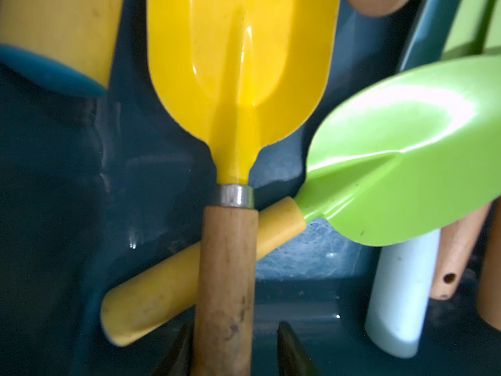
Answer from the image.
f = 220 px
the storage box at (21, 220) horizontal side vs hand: left
